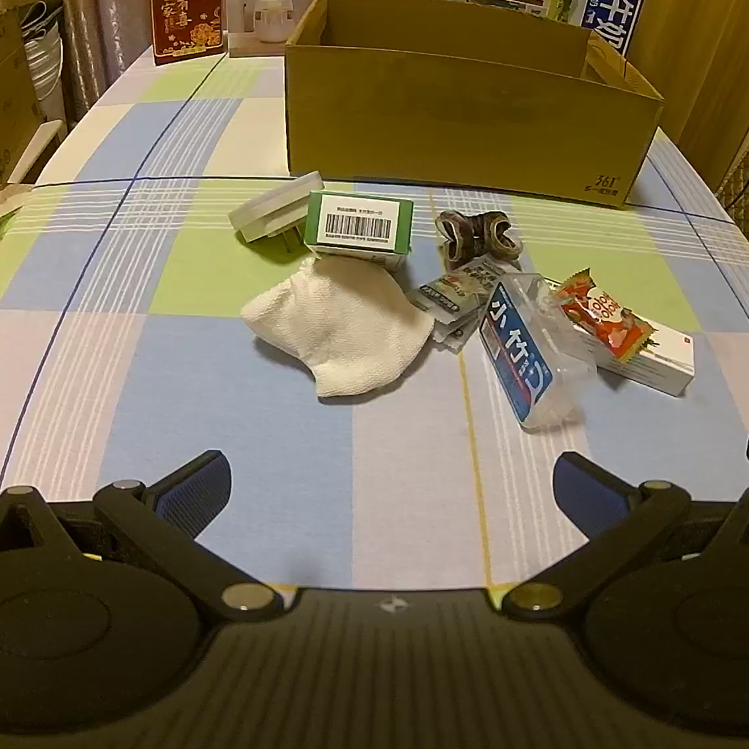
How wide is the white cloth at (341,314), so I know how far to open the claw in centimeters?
about 9 cm
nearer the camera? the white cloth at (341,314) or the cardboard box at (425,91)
the white cloth
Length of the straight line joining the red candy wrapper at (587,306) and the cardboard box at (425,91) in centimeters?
about 22 cm
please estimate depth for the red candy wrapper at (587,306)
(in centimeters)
about 31 cm
